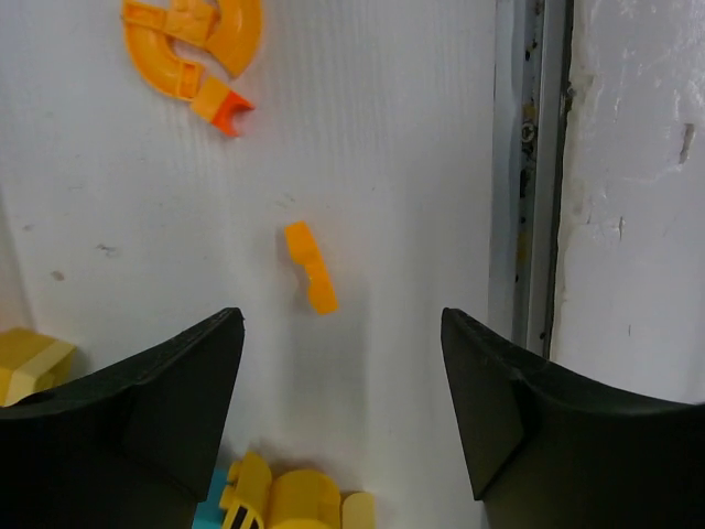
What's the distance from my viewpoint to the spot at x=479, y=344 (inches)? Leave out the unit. 4.1
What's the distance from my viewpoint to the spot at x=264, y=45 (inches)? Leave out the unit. 7.0
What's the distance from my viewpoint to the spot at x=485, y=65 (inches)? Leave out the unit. 7.3
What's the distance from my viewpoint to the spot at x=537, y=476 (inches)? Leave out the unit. 2.9
